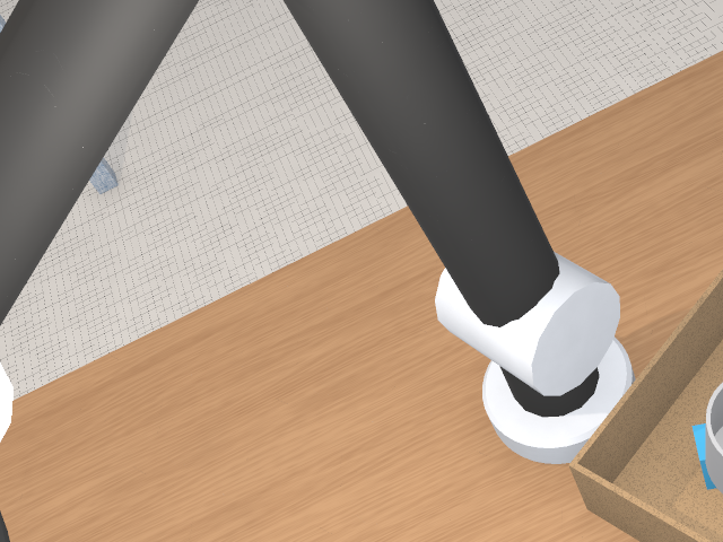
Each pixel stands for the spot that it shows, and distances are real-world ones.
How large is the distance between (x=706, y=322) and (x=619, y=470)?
144 mm

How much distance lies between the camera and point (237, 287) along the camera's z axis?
2386 mm

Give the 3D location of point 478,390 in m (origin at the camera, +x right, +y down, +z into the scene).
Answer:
(0.107, 0.109, 1.094)

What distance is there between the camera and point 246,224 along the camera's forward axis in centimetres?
249.3

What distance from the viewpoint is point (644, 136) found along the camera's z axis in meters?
1.218

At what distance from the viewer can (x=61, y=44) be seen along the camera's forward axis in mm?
587

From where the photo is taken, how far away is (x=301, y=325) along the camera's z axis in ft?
3.991

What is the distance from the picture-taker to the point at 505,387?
1.042 m

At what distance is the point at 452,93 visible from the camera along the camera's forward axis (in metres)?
0.731

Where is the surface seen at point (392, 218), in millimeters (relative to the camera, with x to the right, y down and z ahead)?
(33, -56, 1267)

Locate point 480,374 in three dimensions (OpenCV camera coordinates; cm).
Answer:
(11.0, 9.6, 110.4)

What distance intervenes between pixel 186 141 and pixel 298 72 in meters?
0.302

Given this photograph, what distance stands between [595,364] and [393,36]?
38.5cm

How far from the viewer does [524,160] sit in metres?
1.253

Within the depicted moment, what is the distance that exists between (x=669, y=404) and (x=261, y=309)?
1.455 ft

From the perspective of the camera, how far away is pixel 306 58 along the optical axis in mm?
2775
